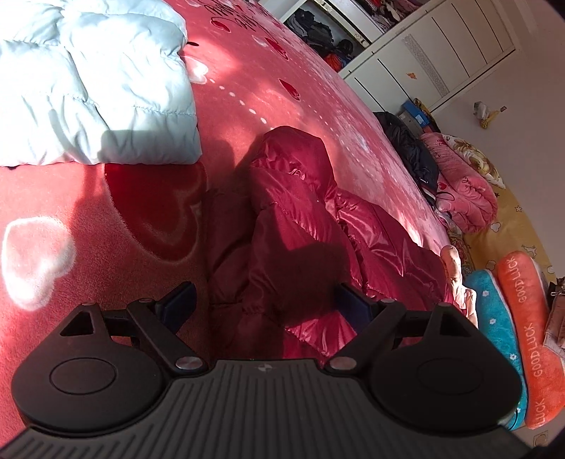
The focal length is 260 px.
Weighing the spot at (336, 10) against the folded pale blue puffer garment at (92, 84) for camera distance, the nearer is the folded pale blue puffer garment at (92, 84).
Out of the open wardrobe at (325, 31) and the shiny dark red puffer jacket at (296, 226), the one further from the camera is the open wardrobe.
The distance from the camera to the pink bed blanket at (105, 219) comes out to 11.7 centimeters.
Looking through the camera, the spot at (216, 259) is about 13.9 centimeters away.
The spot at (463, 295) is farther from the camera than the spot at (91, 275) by 41.5 centimeters.
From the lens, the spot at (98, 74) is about 10.4 centimeters away.
